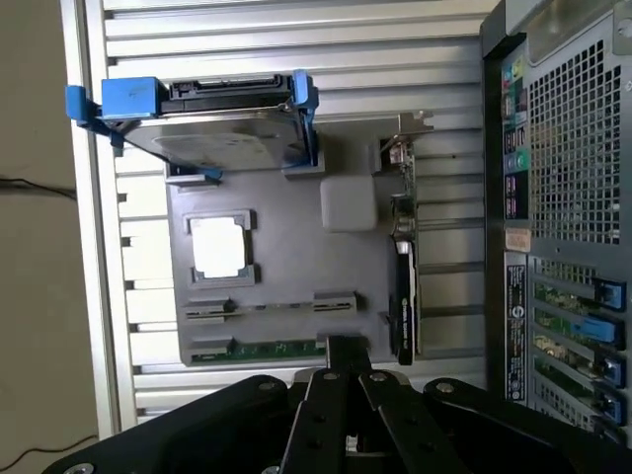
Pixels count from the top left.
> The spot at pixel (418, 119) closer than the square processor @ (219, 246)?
Yes
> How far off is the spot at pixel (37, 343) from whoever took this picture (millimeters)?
About 1207 millimeters
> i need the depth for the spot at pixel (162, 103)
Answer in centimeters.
About 19.0 centimeters
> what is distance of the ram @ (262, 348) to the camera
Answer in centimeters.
About 33.9 centimeters
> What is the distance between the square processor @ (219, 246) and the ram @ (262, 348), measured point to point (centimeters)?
About 9.6 centimeters
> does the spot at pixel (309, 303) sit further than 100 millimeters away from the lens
Yes
